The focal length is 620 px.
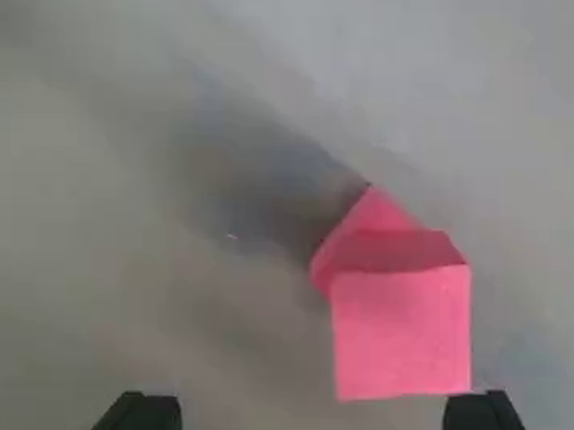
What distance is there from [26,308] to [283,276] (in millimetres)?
160

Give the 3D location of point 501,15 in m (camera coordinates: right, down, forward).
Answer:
(0.125, -0.117, 0.349)

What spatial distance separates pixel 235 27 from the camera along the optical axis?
0.36 metres

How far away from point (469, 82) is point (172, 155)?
18.2 centimetres

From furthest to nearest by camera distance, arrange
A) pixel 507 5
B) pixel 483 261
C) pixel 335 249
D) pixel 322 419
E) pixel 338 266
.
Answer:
pixel 322 419 → pixel 483 261 → pixel 507 5 → pixel 335 249 → pixel 338 266

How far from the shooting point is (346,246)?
0.32m

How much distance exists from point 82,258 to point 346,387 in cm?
20.1

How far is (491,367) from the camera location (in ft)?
1.28

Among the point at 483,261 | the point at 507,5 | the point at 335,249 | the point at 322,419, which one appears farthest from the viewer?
the point at 322,419

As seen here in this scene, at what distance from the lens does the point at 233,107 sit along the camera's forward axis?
0.37 metres

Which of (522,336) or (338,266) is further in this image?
(522,336)

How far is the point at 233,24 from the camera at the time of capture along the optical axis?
1.182 feet

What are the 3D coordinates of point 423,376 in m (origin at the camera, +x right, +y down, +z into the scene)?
(0.060, 0.071, 0.266)

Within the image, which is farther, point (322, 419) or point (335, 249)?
point (322, 419)

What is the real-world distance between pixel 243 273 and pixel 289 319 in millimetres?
41

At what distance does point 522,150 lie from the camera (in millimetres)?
362

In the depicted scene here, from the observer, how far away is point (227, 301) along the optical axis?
39.2cm

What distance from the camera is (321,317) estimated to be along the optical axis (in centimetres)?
39.0

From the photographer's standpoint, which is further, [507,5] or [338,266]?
[507,5]

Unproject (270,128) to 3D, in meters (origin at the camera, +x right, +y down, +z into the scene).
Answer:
(-0.009, -0.052, 0.370)

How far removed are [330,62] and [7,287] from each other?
0.791 ft

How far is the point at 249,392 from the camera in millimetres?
403

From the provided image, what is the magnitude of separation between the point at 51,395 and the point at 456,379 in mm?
271
